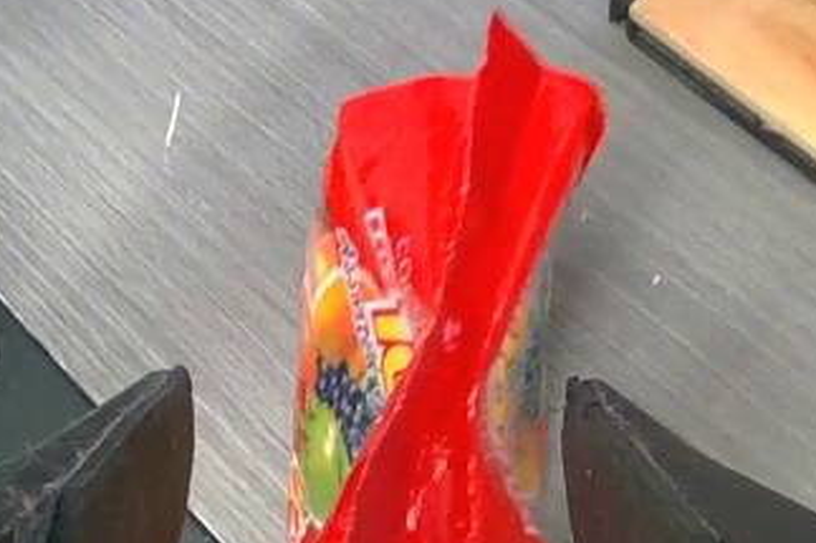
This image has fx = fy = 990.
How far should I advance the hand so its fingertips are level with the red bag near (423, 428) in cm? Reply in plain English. 2.7 centimeters in the pointing direction.
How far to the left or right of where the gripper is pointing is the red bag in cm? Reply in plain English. 0.9 centimeters to the right.
